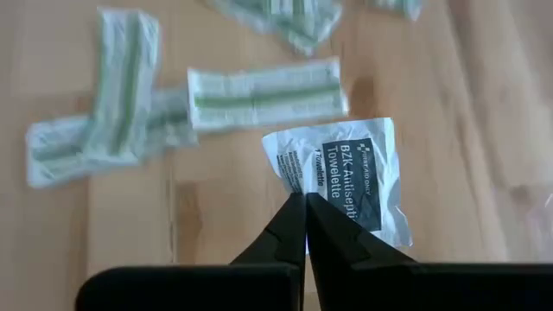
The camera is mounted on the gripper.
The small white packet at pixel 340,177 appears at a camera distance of 109 millimetres.
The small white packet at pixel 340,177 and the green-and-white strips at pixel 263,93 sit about 74 millimetres from each other.
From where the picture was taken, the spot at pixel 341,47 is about 168 millimetres away.
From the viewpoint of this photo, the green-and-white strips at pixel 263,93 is 159 millimetres away.
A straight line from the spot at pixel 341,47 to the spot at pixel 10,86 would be 191 millimetres long.
